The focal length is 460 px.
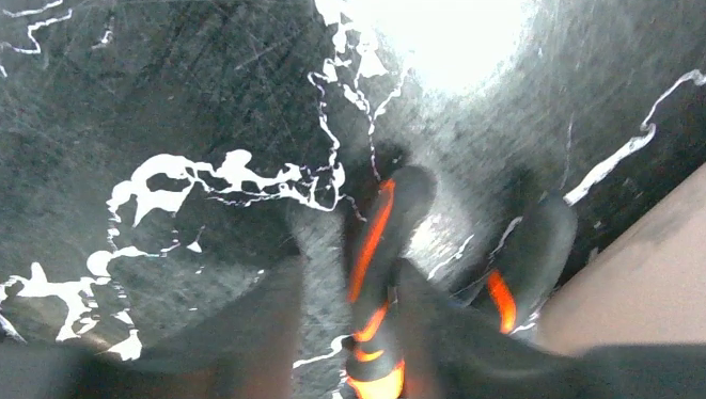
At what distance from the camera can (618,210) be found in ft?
0.515

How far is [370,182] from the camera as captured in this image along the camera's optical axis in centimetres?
13.6

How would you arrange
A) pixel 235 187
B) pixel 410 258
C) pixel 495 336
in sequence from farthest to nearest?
pixel 410 258 → pixel 235 187 → pixel 495 336

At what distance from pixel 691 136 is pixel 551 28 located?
0.214ft

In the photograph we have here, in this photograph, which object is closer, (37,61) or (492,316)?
(37,61)

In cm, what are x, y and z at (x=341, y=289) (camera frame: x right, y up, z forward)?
(-0.4, -3.1, 15.8)

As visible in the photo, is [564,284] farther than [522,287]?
Yes

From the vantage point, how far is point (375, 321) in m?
0.150

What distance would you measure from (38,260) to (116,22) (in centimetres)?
7.6

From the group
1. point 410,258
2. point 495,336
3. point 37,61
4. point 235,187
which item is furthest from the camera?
point 410,258

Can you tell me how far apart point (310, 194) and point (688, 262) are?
108 millimetres

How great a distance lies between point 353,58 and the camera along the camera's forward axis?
116 mm

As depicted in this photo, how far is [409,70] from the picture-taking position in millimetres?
120

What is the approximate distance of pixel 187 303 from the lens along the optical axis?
15.1 centimetres

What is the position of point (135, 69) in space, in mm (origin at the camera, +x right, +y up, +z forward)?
(-52, 31, 110)

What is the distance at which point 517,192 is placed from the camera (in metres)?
0.146

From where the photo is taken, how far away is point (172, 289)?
147 mm

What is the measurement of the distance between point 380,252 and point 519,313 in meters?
0.050

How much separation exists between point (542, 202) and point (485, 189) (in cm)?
1.8

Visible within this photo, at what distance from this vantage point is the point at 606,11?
11.8 cm

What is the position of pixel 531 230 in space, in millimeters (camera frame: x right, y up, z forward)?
(56, -10, 145)

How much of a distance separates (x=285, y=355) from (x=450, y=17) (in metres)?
0.092

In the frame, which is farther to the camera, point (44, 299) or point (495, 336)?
point (44, 299)
